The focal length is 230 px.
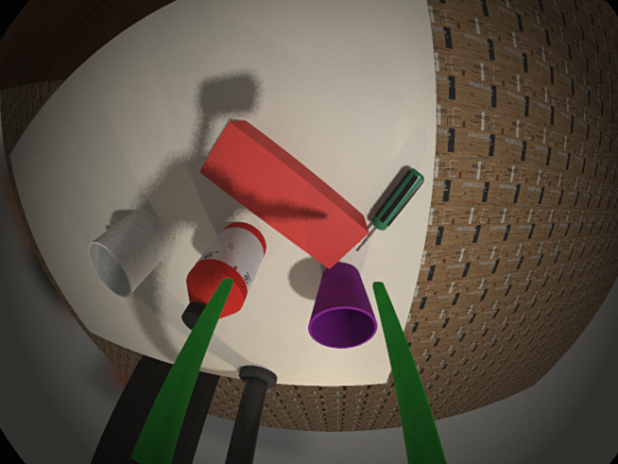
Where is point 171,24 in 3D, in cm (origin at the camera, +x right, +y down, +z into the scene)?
(-16.7, -24.8, 16.1)

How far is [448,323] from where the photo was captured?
1.435m

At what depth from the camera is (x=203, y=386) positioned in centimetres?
113.6

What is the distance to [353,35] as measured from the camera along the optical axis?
0.168m

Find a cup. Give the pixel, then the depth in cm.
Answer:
(342,322), 27.0 cm

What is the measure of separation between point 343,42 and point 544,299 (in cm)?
256.9

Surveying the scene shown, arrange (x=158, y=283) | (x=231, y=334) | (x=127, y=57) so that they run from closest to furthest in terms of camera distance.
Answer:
(x=127, y=57) < (x=158, y=283) < (x=231, y=334)

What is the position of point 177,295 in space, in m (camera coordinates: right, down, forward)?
(-0.238, 0.113, 0.359)

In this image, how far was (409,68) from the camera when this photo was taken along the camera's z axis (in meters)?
0.177

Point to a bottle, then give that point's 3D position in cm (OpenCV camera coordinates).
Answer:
(221,263), at (-8.2, 2.9, 20.4)

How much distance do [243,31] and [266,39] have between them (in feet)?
0.097

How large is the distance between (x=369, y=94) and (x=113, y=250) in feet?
1.083

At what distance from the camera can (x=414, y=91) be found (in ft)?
0.617

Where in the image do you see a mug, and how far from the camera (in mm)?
(131,250), 228 mm

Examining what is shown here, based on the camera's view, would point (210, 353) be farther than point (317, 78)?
Yes

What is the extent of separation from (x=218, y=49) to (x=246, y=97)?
70 millimetres

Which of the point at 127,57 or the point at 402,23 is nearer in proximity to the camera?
the point at 402,23

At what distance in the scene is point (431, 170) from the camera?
225mm

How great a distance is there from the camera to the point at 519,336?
5.053ft

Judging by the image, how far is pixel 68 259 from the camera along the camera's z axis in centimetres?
37.8

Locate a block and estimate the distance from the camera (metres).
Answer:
(283, 193), 0.210 metres

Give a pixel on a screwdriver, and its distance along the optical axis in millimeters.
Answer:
(395, 202), 226 millimeters
